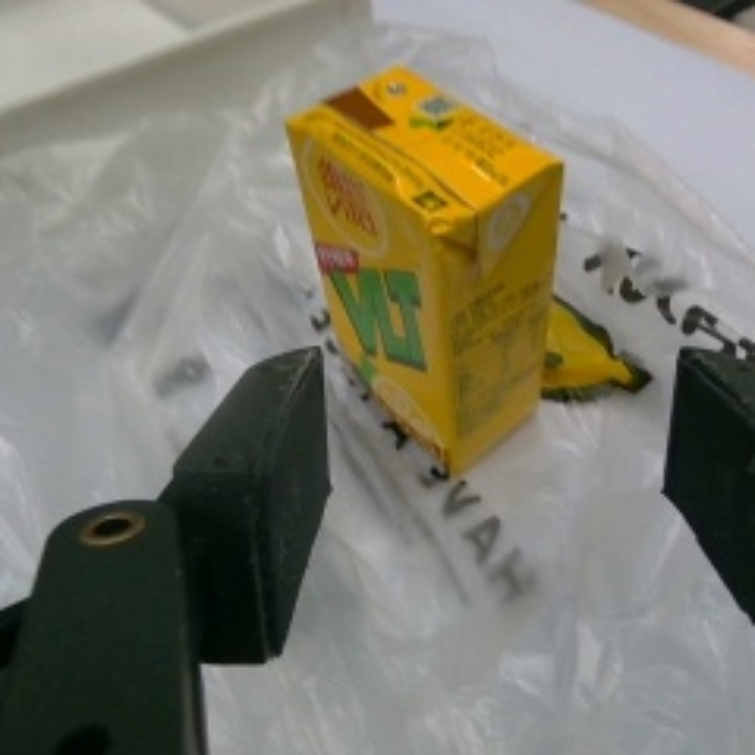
How far is the bag near (33,363) to the carton near (426,237)? Measure in mm. Format: JSON
Answer: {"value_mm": 121}
Depth-wise, which is further back, the carton or the bag? Format: JSON
Answer: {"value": "bag"}
Determine the length of the carton. Measure in mm. Format: JSON
Answer: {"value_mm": 116}
